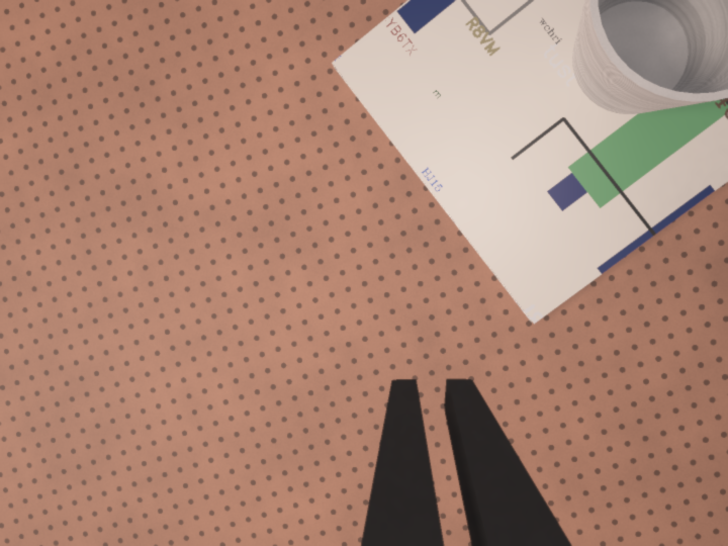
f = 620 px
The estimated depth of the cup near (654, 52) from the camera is 11.6 inches.
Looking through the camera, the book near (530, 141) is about 12.1 inches away.
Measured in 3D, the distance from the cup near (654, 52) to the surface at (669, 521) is 9.3 inches.
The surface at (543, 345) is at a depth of 12.5 inches.
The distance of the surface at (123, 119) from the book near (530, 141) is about 8.5 inches.
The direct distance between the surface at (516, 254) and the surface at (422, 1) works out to 5.3 inches.
